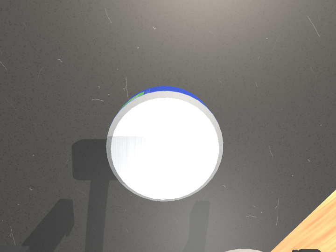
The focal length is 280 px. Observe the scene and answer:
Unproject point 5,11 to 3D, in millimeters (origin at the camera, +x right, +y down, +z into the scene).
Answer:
(-118, -83, 206)

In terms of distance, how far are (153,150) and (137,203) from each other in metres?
0.074

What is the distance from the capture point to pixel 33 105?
225mm

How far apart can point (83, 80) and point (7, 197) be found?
125 mm

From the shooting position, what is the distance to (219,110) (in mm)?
230

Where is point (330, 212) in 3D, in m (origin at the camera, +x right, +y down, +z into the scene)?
(0.150, 0.080, 0.261)

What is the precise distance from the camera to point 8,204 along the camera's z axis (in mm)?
247

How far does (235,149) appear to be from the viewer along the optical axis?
24.0 cm

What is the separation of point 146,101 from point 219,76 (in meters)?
0.067

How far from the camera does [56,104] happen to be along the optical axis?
0.738 feet

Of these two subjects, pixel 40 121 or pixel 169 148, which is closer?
pixel 169 148

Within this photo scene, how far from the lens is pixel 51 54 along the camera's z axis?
0.215 meters

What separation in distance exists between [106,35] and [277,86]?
0.458 feet

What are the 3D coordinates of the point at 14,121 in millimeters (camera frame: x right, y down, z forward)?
(-124, -4, 228)

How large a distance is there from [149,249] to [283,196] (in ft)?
0.432

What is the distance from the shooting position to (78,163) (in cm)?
23.9

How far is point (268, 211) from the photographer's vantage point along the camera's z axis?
0.841 feet

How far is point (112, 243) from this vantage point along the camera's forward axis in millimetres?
261

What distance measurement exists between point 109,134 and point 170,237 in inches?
4.83

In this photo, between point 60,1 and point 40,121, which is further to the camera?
point 40,121

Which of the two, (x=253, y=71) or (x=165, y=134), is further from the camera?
(x=253, y=71)
